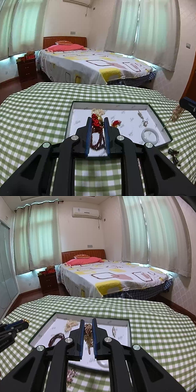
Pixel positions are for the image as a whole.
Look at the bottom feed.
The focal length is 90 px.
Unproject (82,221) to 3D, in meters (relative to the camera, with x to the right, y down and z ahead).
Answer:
(-0.408, -2.235, 2.165)

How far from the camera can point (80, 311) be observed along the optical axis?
1.498 feet

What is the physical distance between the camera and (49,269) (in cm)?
199.9

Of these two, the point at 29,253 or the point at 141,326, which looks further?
the point at 29,253

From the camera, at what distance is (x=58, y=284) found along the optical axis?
7.786 feet

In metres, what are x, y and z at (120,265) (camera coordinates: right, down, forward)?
(0.418, -0.506, 1.572)

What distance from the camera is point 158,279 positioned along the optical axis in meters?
1.03

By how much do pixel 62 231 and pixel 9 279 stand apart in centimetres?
190.6

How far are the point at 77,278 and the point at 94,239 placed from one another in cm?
229.6

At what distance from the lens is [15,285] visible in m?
1.79

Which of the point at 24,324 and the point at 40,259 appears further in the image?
the point at 40,259

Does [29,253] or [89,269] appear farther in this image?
[29,253]

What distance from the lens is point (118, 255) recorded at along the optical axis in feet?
7.71

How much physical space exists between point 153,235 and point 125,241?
749 millimetres

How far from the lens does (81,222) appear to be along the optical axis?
2.17 metres

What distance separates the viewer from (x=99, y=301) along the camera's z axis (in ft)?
1.88

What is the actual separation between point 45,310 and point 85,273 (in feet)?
2.04
